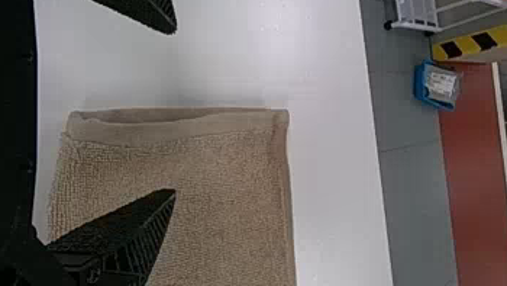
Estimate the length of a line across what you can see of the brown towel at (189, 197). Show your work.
Physical span ≈ 16.9 cm
Edges: (51, 197), (290, 197)
Apparent span = 290 − 51 = 239 px
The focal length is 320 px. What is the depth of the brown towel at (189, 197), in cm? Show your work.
Distance = focal length × physical span / apparent span = 320 × 16.9 / 239 = 22.6 cm
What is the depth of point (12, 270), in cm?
8.3
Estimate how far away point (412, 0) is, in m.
1.716
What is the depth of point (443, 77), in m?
1.747
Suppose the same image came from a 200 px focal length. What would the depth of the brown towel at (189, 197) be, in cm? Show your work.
Distance = focal length × physical span / apparent span = 200 × 16.9 / 239 = 14.1 cm
